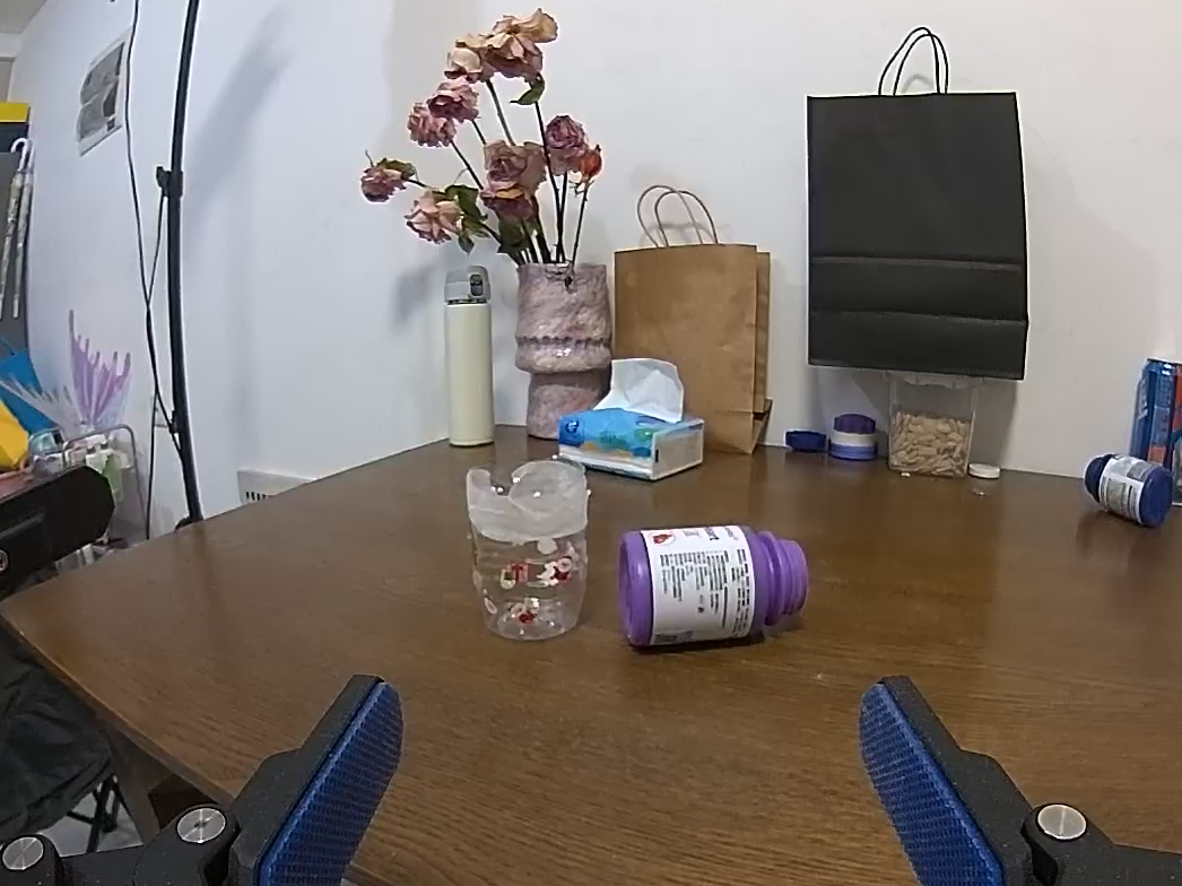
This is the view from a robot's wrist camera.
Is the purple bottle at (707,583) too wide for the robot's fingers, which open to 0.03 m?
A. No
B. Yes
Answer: B
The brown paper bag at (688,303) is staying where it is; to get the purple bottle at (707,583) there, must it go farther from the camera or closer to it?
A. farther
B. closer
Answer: A
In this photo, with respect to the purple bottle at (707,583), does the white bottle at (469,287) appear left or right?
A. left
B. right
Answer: A
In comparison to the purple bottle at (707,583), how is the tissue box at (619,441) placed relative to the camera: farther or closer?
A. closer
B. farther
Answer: B
